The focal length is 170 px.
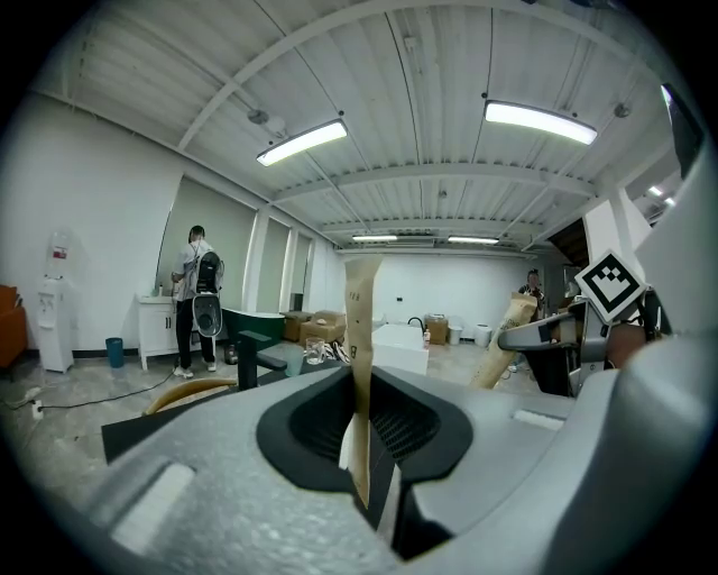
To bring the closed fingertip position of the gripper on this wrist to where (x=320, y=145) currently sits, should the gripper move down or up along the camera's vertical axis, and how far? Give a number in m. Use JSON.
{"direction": "up", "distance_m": 1.879}

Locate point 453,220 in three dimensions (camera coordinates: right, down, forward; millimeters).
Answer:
(2137, -1427, 3336)

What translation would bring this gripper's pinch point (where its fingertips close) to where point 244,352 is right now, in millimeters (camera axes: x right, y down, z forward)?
(-320, 132, 287)

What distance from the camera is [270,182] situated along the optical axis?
8.641 feet

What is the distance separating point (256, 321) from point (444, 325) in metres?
4.104

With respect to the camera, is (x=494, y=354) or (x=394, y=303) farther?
(x=394, y=303)

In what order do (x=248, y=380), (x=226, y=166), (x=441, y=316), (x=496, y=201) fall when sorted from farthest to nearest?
(x=441, y=316) → (x=496, y=201) → (x=226, y=166) → (x=248, y=380)

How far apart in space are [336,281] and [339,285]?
264 mm

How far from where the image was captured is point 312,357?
0.684m

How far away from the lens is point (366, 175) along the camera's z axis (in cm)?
226.3

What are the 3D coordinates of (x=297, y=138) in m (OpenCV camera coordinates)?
(-0.610, -1.497, 1.360)

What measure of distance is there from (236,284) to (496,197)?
195.48 inches

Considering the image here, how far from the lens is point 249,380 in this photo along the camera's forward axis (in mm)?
393

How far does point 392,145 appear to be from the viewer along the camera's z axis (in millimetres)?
1739

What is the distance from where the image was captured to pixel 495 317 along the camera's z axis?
3991mm

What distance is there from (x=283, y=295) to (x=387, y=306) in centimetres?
297.4

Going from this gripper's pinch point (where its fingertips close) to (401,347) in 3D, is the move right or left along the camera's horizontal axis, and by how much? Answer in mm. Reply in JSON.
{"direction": "right", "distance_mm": 468}

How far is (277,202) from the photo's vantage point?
298.1 cm

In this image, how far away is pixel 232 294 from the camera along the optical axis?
2685 mm

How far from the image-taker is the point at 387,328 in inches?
107.18

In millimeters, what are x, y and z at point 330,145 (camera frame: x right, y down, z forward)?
(-353, -1816, 1824)

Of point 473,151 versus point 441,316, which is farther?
point 441,316

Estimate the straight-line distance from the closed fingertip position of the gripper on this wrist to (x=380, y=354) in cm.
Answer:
186.0

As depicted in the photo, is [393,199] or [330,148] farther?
[393,199]

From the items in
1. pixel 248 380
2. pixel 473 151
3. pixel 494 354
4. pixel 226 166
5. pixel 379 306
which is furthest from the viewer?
pixel 379 306

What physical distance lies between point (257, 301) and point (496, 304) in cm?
606.6

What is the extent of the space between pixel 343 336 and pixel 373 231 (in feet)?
9.001
